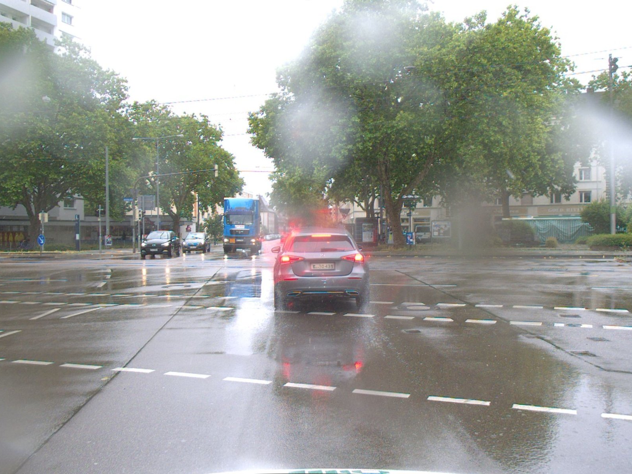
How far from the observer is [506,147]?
44.7 m

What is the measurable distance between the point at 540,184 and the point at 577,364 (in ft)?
236

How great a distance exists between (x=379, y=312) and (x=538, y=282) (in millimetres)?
6561

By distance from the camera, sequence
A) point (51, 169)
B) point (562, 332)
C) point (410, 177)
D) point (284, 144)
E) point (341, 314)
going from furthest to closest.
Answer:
point (51, 169), point (410, 177), point (284, 144), point (341, 314), point (562, 332)

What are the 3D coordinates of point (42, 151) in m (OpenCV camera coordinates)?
(-25.85, -7.75, 59.83)

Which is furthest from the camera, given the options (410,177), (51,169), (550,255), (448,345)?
(51,169)

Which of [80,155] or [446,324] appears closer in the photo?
[446,324]

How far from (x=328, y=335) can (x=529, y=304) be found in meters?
4.76

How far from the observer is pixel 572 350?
7.83 m

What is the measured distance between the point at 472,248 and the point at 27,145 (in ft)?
130

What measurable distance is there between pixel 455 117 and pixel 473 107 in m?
2.42

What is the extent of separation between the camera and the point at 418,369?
6.89 m

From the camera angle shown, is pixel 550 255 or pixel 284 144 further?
pixel 284 144

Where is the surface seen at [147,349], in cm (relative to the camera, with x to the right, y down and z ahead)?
(-212, 135, 799)

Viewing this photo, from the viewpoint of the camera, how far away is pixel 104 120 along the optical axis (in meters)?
60.6

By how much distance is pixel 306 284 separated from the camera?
1101cm

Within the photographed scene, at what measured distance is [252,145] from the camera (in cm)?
4710

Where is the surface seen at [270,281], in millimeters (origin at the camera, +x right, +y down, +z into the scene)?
(-788, 730, 11023)

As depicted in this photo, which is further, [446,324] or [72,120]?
[72,120]

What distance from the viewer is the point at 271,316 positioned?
11.0 metres

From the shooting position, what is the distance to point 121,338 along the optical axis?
889 centimetres

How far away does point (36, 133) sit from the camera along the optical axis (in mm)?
57903

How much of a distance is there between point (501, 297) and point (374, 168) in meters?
41.7
